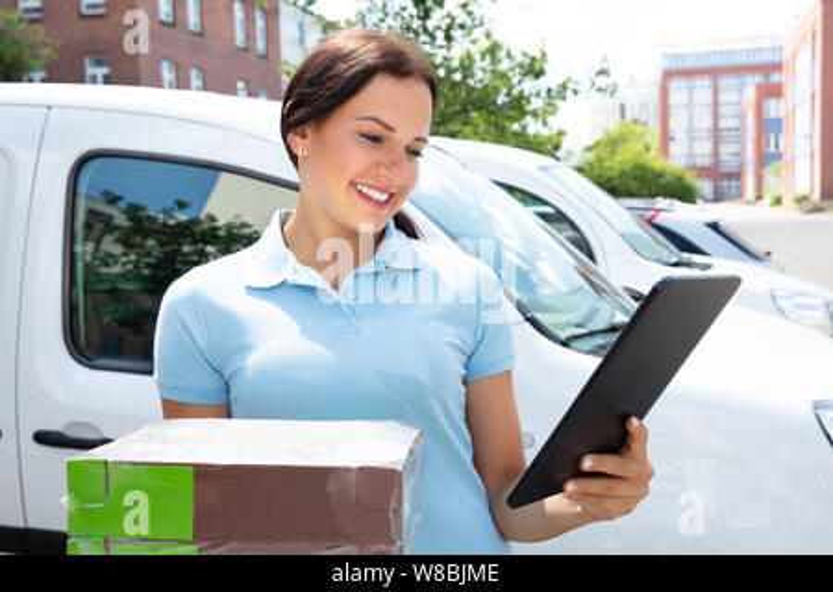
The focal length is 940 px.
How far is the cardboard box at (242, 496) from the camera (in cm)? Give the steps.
Edges: (66, 487), (417, 487)
Actual size ≈ 39.4 cm
Size in the image = 417 − 66 = 351 px
Distance = focal length × actual size / size in the image = 940 × 39.4 / 351 = 105.5 cm
